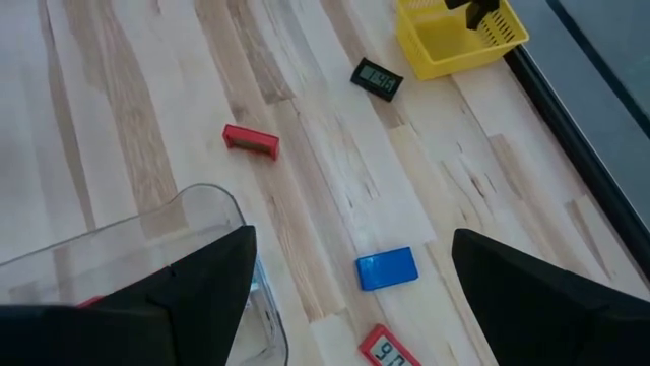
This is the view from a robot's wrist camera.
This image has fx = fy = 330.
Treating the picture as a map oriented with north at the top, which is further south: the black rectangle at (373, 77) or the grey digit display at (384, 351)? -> the grey digit display
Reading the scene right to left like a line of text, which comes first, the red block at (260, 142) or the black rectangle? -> the black rectangle
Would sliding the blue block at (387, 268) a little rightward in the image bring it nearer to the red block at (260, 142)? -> no
